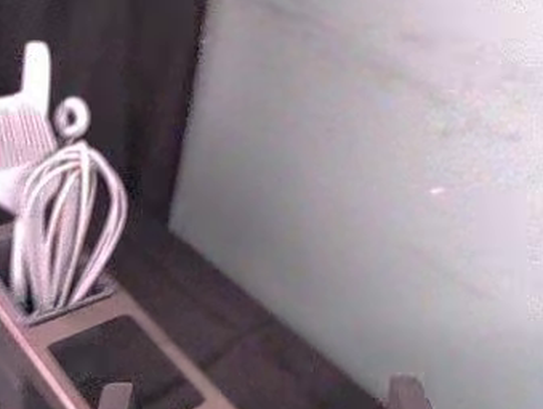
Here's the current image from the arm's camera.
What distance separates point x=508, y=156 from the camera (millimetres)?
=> 713 mm
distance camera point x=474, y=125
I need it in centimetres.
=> 72.6 cm
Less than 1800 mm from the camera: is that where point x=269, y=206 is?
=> yes
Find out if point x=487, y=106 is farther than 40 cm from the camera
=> yes
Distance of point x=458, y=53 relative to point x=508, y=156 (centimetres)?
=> 12.6 cm
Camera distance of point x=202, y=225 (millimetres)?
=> 1077 mm
